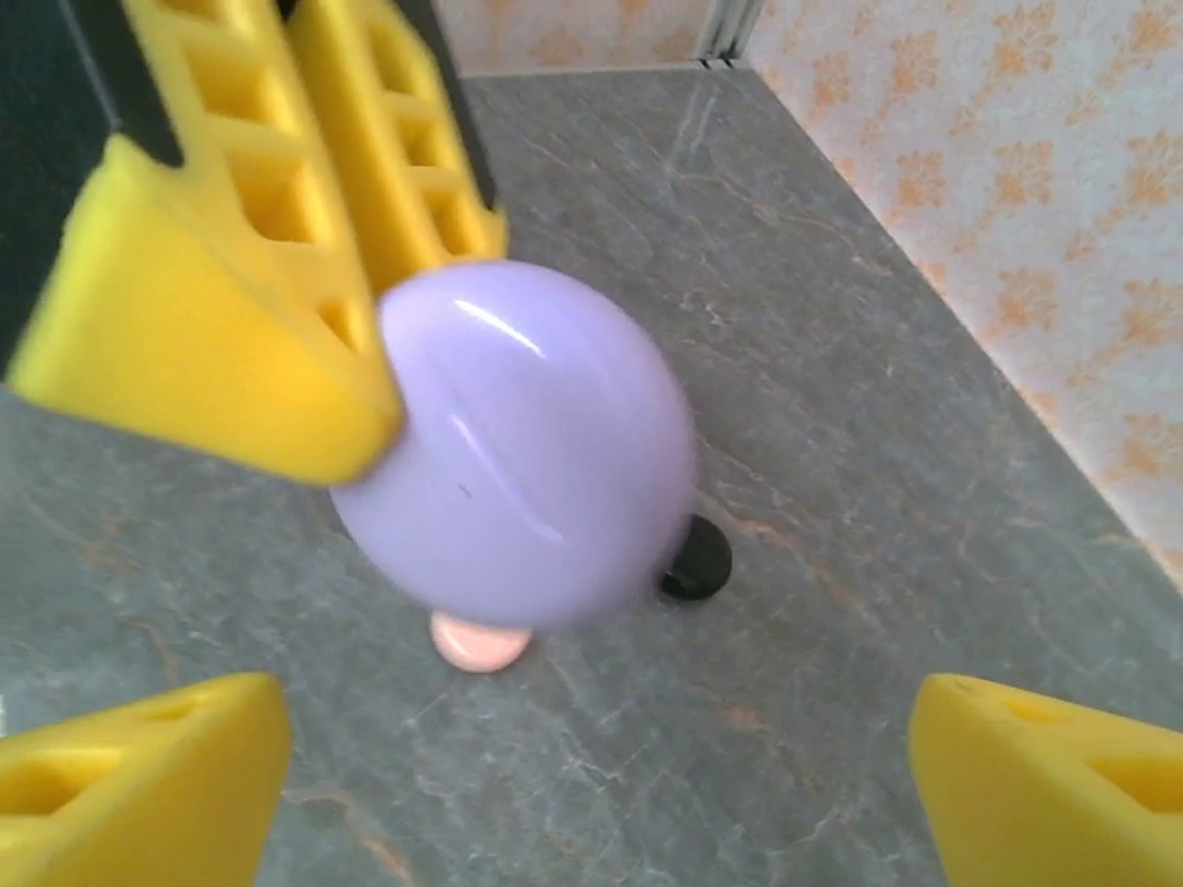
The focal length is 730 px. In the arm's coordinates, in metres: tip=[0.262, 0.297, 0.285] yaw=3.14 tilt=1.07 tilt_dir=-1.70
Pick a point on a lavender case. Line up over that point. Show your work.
Lavender case: pixel (522, 446)
Spot straight below the gripper: (462, 863)
Error right in the image: about -0.015 m (measured parallel to the ground, though from here the point appears right of the landing spot)
Error up in the image: about 0.023 m
Image right, in the arm's axes = (cos(yaw), sin(yaw)) = (cos(3.14), sin(3.14)) = (-1.000, 0.002)
Image up, in the arm's axes = (-sin(yaw), cos(yaw)) = (-0.002, -1.000)
Move = error right * image right + error up * image up = -0.015 * (-1.000, 0.002) + 0.023 * (-0.002, -1.000) = (0.015, -0.023) m
Goal = tip + move = (0.262, 0.297) + (0.015, -0.023) = (0.277, 0.274) m
Distance to move = sqrt(0.015^2 + (-0.023)^2) = 0.027 m
Lined up already (within 0.02 m)? 0.027 >= 0.02, so no
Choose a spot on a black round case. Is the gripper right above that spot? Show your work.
Black round case: pixel (697, 560)
Spot straight below the gripper: (462, 863)
Error right in the image: about 0.111 m
Error up in the image: about 0.142 m
Image right, in the arm's axes = (cos(yaw), sin(yaw)) = (cos(3.14), sin(3.14)) = (-1.000, 0.002)
Image up, in the arm's axes = (-sin(yaw), cos(yaw)) = (-0.002, -1.000)
Move = error right * image right + error up * image up = 0.111 * (-1.000, 0.002) + 0.142 * (-0.002, -1.000) = (-0.111, -0.142) m
Goal = tip + move = (0.262, 0.297) + (-0.111, -0.142) = (0.151, 0.155) m
Distance to move = sqrt((-0.111)^2 + (-0.142)^2) = 0.180 m
Lined up (within 0.02 m)? 0.180 >= 0.02, so no
